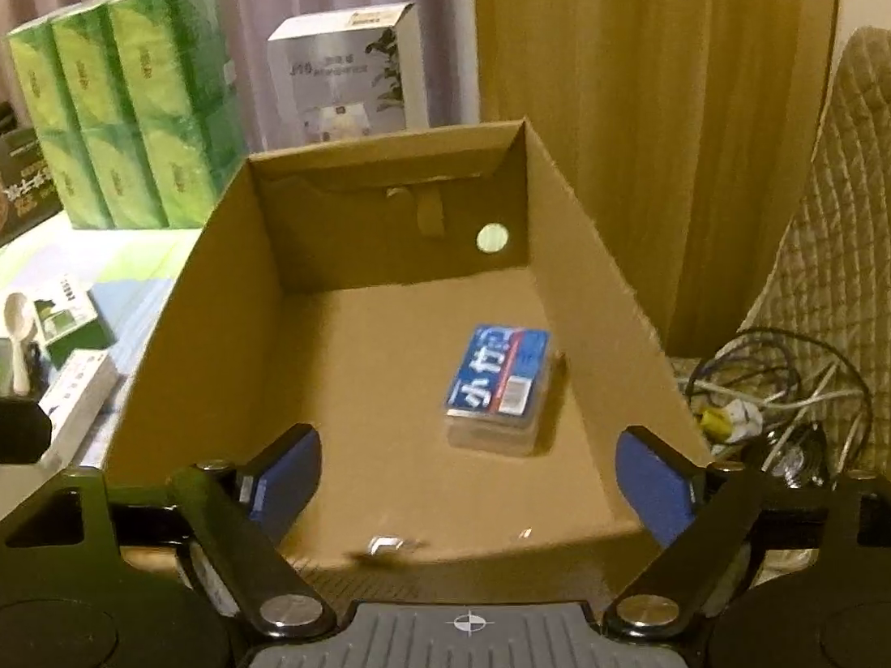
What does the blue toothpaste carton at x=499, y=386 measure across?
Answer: about 5.5 centimetres
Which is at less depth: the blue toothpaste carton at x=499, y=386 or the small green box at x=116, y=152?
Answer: the blue toothpaste carton
